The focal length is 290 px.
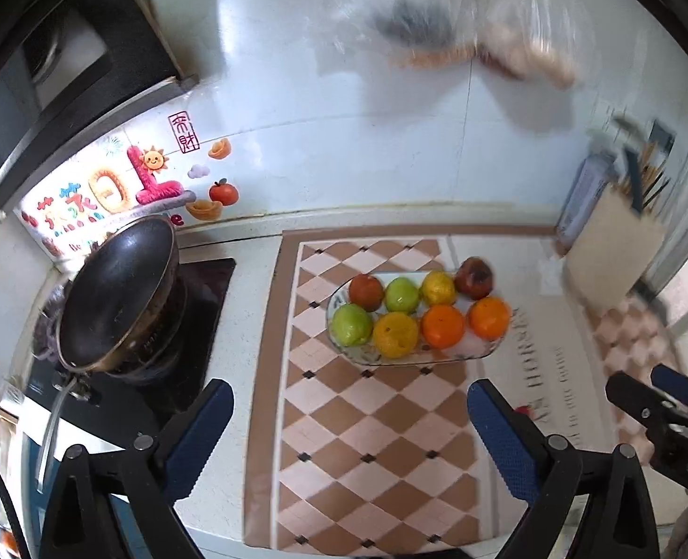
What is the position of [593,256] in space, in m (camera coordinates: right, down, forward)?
(0.440, -0.050, 0.365)

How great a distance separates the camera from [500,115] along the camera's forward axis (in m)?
0.373

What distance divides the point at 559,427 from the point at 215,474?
1.656 ft

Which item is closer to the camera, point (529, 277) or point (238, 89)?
point (238, 89)

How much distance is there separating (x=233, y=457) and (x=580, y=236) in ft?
2.290

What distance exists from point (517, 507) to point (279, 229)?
0.638m

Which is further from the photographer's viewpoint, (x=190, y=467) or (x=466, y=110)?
(x=466, y=110)

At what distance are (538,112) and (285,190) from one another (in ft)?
1.603

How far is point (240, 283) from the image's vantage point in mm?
517

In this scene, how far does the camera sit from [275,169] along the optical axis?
0.481m

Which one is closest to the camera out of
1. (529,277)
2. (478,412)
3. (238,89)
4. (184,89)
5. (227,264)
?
(478,412)

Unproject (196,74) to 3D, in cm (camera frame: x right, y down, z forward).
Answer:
(-21.0, -29.6, 29.2)

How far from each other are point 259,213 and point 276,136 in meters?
0.180

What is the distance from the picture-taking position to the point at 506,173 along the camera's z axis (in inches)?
18.30

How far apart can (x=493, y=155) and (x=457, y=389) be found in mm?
404

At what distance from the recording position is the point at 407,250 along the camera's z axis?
0.526 meters

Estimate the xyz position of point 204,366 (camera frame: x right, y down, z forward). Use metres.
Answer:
(-0.227, 0.138, 0.414)

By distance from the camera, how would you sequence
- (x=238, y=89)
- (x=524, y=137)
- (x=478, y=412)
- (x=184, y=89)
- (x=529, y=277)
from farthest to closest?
(x=529, y=277) > (x=524, y=137) > (x=238, y=89) > (x=184, y=89) > (x=478, y=412)

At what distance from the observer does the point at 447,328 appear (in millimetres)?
363

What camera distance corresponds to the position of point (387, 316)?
37.4 cm

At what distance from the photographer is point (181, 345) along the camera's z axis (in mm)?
434

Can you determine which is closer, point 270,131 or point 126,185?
point 270,131

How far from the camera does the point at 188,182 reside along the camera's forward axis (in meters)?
0.485
